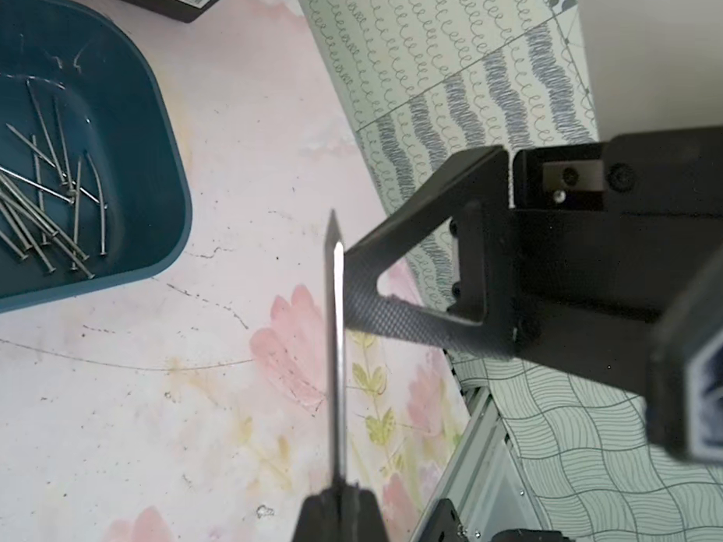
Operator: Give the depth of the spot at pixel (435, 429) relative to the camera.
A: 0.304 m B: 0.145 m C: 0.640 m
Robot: C
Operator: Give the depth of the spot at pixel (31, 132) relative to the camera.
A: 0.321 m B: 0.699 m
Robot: A
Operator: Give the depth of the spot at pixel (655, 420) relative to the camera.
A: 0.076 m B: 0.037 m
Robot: A
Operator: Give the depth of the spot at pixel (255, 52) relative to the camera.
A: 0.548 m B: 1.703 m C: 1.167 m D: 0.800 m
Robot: A
